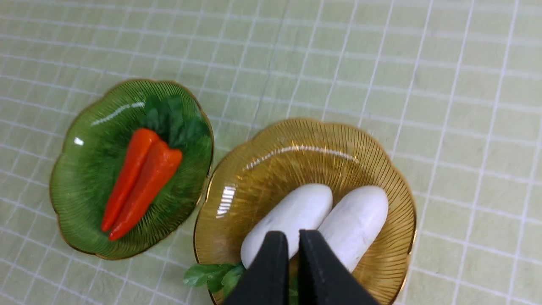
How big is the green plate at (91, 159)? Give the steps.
Physical size: about 24.2 cm
Edge pixels: (101, 257), (162, 81)
Size in the image = sqrt((162 - 101)^2 + (257 - 81)^2) = 186 px
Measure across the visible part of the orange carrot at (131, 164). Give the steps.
Physical size: about 12.9 cm
Edge pixels: (104, 213), (150, 130)
Size in the image = sqrt((150 - 104)^2 + (213 - 130)^2) = 95 px
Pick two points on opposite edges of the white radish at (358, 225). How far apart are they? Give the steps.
Physical size: about 5.1 cm
Edge pixels: (334, 208), (376, 237)
Size in the image = sqrt((376 - 334)^2 + (237 - 208)^2) = 51 px
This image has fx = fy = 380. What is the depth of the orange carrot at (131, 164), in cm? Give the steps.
Depth = focal length * physical size / size in the image = 380 * 12.9 / 95 = 51.6 cm
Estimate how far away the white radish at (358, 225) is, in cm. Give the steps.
Depth = focal length * physical size / size in the image = 380 * 5.1 / 51 = 38.0 cm
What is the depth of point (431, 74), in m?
0.460
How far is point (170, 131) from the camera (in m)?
0.518
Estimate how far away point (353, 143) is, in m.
0.425
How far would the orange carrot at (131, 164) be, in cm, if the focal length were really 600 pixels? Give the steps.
Depth = focal length * physical size / size in the image = 600 * 12.9 / 95 = 81.5 cm
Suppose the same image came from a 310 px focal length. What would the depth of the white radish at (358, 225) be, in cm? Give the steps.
Depth = focal length * physical size / size in the image = 310 * 5.1 / 51 = 31.0 cm
